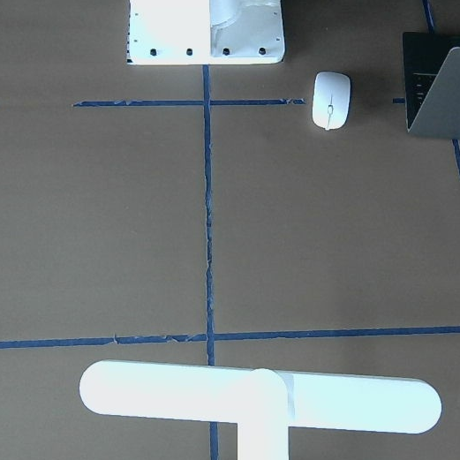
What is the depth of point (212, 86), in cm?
101.5
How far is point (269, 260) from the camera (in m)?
0.889
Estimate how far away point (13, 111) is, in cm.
97.1
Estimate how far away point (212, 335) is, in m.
0.839
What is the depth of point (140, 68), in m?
1.017
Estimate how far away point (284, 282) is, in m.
0.877
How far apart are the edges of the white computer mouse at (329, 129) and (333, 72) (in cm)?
10.9
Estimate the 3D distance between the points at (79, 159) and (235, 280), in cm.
31.4
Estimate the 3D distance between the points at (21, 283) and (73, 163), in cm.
20.6
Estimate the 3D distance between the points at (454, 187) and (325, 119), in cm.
22.9
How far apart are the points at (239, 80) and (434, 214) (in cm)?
38.9
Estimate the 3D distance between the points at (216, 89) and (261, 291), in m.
0.368
